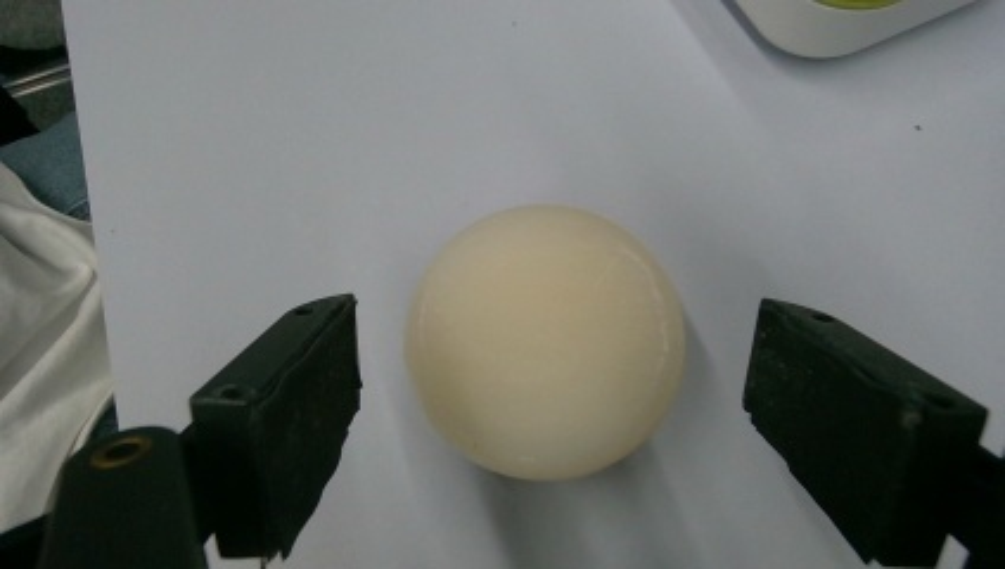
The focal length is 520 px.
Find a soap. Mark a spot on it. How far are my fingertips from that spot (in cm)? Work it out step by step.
Where the fingertips would meet: at (542, 314), depth ≈ 11.2 cm
Soap: at (546, 342), depth ≈ 11.2 cm
Forward = object depth - fingertip depth = 11.2 - 11.2 = 0.0 cm
Right of the fingertips ≈ 0.1 cm
Down from the fingertips ≈ 0.6 cm
Distance = √(forward² + right² + down²) = √(0.0² + 0.1² + 0.6²) = 0.6 cm
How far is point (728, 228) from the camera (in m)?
0.158
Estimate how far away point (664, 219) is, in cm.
16.0
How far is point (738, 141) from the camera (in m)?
0.167
